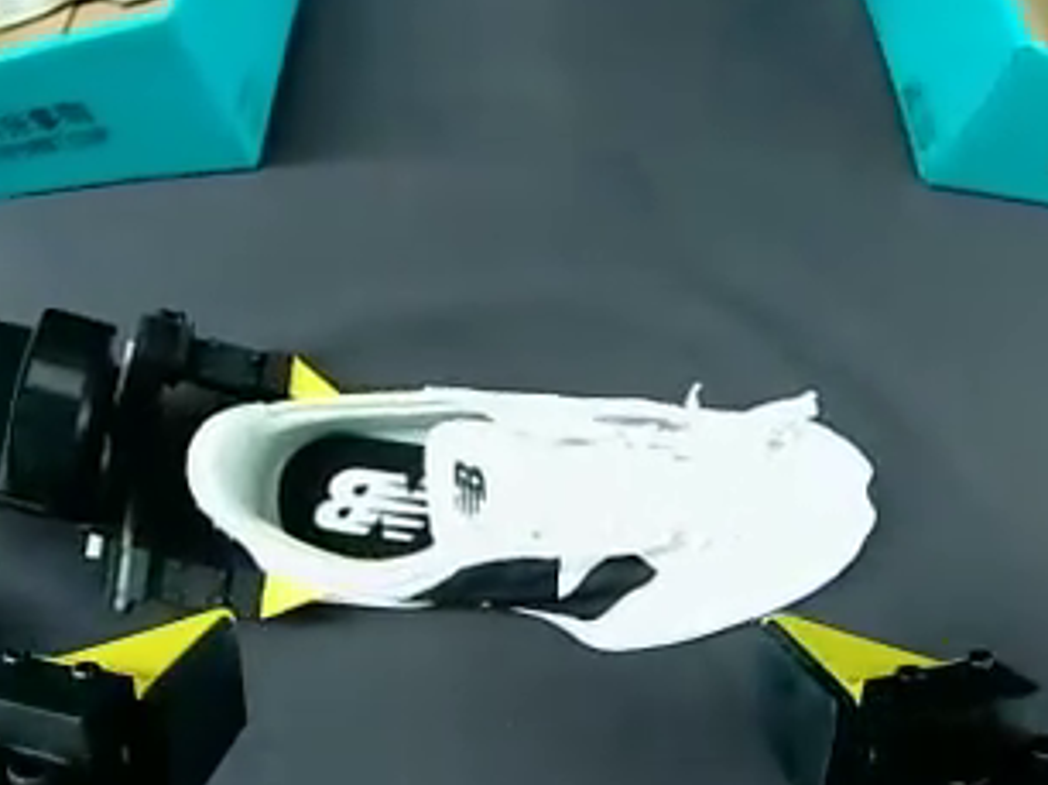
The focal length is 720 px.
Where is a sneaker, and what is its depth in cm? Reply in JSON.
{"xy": [628, 522], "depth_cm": 26.1}
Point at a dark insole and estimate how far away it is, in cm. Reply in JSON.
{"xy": [354, 495], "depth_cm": 31.1}
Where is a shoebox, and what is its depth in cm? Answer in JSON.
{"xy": [1015, 77], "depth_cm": 28.0}
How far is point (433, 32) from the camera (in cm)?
43.6
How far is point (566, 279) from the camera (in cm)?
38.0
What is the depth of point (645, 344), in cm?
36.7
